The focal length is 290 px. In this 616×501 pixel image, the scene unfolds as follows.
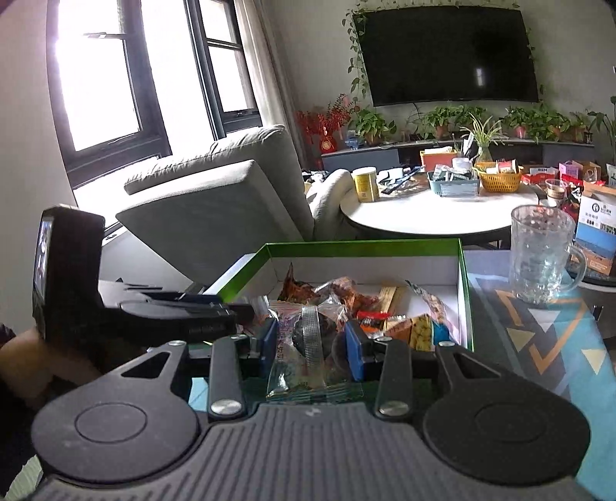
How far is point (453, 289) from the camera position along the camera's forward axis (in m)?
0.335

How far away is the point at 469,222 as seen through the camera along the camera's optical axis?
70.2cm

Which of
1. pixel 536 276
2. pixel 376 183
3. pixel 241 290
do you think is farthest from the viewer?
pixel 376 183

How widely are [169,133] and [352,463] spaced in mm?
1843

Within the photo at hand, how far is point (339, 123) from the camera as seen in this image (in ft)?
7.688

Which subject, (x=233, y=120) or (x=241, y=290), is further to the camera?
(x=233, y=120)

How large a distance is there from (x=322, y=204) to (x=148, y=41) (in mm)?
1574

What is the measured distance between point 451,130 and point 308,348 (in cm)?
250.0

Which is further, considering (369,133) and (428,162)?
(369,133)

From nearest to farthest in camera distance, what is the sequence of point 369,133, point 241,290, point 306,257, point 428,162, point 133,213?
1. point 241,290
2. point 306,257
3. point 133,213
4. point 428,162
5. point 369,133

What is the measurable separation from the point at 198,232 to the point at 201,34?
177.8 centimetres

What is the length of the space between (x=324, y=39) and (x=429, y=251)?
2592 mm

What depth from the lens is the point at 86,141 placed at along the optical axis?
3.128 feet

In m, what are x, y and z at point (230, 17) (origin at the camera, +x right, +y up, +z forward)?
(-0.718, 2.121, 1.803)

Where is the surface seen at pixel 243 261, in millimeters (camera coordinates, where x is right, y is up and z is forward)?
(-133, -10, 556)

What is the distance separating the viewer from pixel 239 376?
0.071m

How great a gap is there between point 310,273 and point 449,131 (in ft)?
7.452

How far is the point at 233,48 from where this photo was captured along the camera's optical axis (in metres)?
1.908

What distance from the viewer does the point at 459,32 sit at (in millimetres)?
1620

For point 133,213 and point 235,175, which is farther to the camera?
point 133,213

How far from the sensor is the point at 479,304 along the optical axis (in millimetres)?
301

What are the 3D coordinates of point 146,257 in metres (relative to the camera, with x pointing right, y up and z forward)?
(-0.786, -0.005, 1.208)

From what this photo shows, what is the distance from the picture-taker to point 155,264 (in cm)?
126.4
